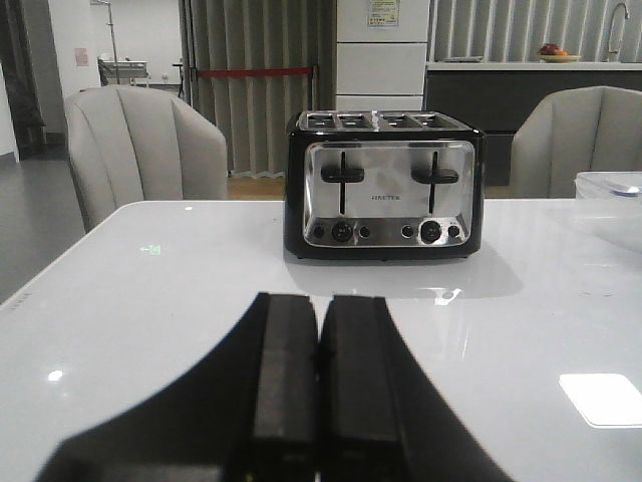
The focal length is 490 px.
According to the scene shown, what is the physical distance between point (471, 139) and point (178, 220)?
48.5 cm

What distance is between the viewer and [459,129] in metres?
0.620

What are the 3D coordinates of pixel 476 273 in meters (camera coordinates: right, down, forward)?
(0.196, 0.069, 0.622)

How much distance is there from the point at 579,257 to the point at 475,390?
14.13 inches

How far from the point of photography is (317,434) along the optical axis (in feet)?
0.241

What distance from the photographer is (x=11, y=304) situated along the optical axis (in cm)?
54.7

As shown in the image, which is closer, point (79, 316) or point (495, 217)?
point (79, 316)

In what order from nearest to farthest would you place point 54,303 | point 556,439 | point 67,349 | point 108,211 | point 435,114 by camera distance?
1. point 556,439
2. point 67,349
3. point 54,303
4. point 435,114
5. point 108,211

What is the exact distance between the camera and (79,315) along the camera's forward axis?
52.3 cm

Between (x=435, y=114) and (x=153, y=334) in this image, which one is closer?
(x=153, y=334)

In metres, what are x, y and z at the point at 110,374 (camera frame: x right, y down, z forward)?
(-0.182, 0.134, 0.428)

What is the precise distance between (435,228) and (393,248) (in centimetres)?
6.0

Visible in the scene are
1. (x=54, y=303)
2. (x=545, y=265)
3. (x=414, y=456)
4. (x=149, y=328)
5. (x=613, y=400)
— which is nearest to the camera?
(x=414, y=456)

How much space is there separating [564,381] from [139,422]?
1.427 feet

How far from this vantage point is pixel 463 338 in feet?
1.572

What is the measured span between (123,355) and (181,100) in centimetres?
133.9

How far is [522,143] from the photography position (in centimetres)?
163.9

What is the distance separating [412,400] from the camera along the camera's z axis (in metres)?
0.080

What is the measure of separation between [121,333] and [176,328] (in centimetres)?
5.1

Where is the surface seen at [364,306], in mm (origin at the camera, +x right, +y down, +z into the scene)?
(10, 20, 110)

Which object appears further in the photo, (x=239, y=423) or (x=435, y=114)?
(x=435, y=114)

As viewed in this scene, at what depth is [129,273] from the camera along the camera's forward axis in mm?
621

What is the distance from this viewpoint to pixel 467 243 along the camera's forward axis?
63.9 cm
